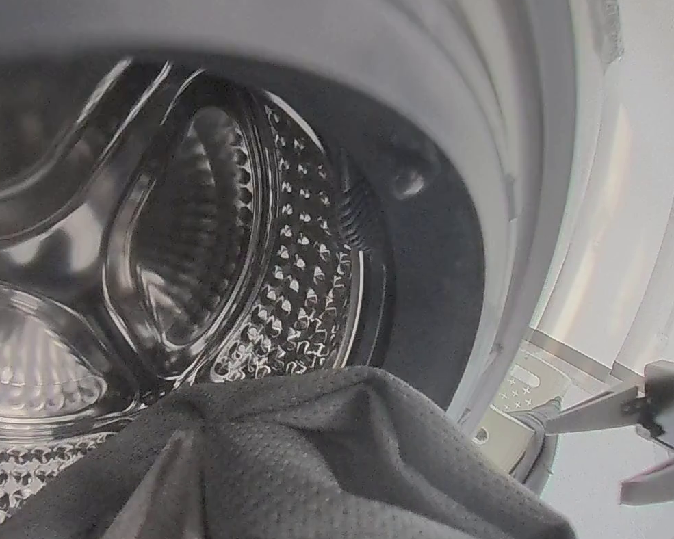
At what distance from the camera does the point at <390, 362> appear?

8.5 inches

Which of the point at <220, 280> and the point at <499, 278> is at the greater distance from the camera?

the point at <220, 280>

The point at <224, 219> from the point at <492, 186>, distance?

13.7 inches

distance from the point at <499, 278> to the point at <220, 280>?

14.0 inches

